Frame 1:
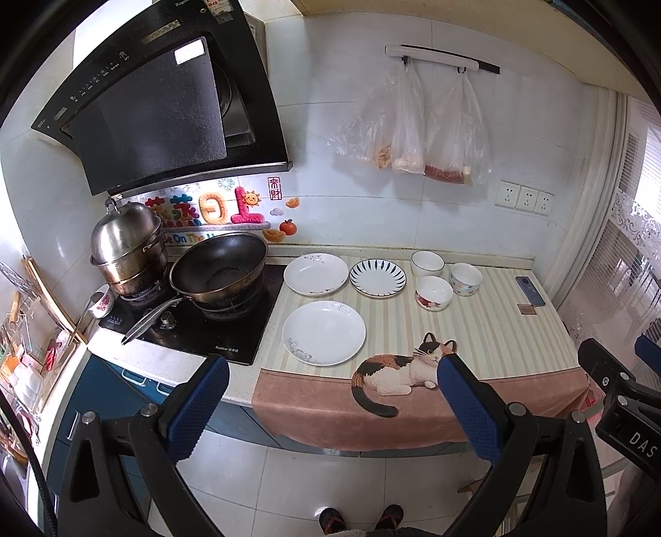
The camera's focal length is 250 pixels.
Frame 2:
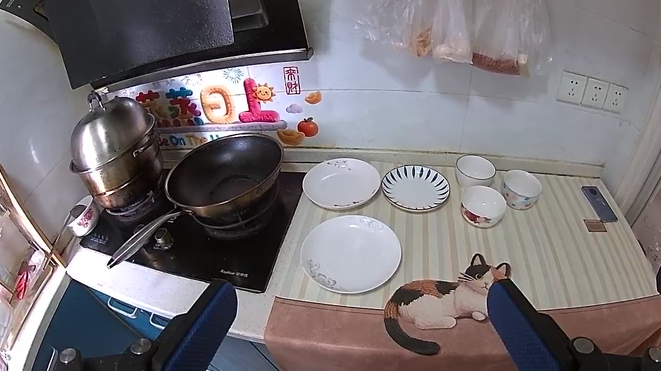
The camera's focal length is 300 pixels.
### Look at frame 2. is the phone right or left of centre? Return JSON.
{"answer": "right"}

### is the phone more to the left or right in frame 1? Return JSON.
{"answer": "right"}

